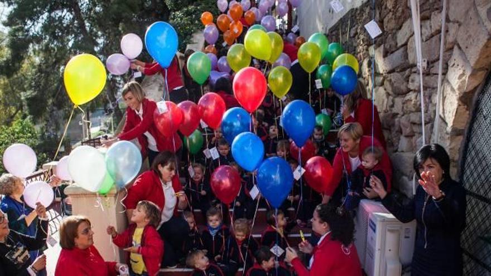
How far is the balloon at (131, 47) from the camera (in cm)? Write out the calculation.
Endpoints: (131, 32), (131, 59)
Physical span: about 32.5 cm
Apparent span = 59 - 32 = 27 px
Focal length: about 380 px
Distance from the camera = focal length * physical span / apparent span = 380 * 32.5 / 27 = 457.4 cm
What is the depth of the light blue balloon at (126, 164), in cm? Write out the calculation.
Endpoints: (123, 140), (123, 187)
Physical span: about 37.1 cm
Apparent span = 187 - 140 = 47 px
Distance from the camera = focal length * physical span / apparent span = 380 * 37.1 / 47 = 300.0 cm
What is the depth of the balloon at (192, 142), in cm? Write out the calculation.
Endpoints: (184, 145), (202, 134)
Physical span: about 26.6 cm
Apparent span = sqrt((202 - 184)^2 + (145 - 134)^2) = 21 px
Distance from the camera = focal length * physical span / apparent span = 380 * 26.6 / 21 = 481.3 cm
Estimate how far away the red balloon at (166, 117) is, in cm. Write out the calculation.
Endpoints: (168, 100), (168, 137)
Physical span: about 35.1 cm
Apparent span = 137 - 100 = 37 px
Distance from the camera = focal length * physical span / apparent span = 380 * 35.1 / 37 = 360.5 cm
